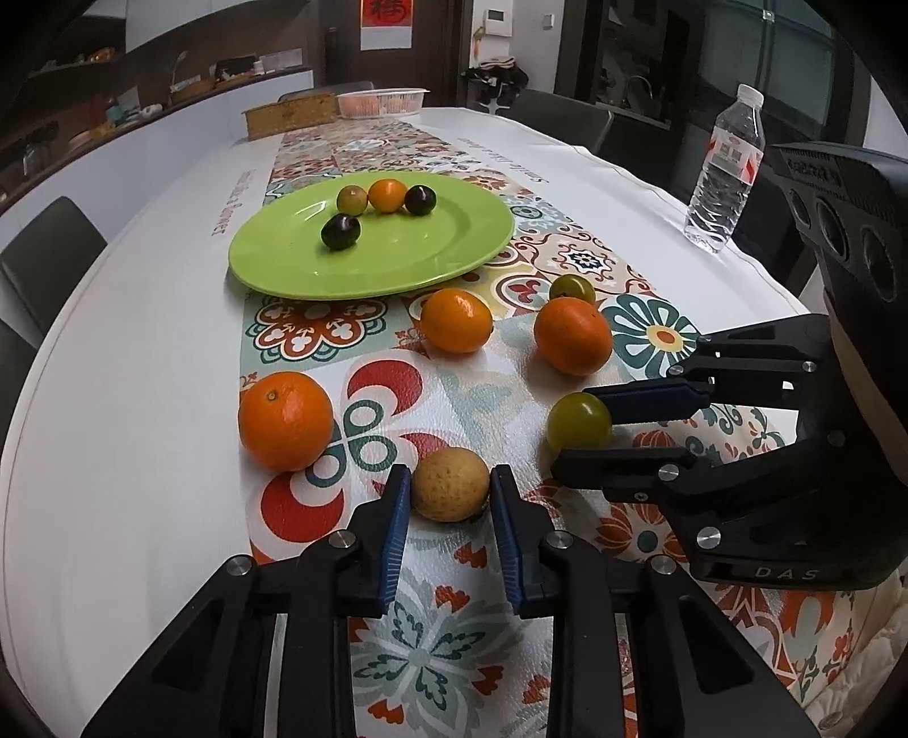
Width across the tan round fruit near column 449, row 490, please. [mm] Reply in plain English. -> A grasp on the tan round fruit near column 449, row 490 requires a jaw opening of about 25 mm.
Camera-to-tan round fruit near column 449, row 490 range? [mm] Reply in plain English. -> The camera is separated from the tan round fruit near column 449, row 490 by 108 mm.
Of the green plate near column 278, row 255 and the wicker box near column 307, row 111, which has the smaller depth? Reply in plain English. -> Between the green plate near column 278, row 255 and the wicker box near column 307, row 111, the lens is nearest to the green plate.
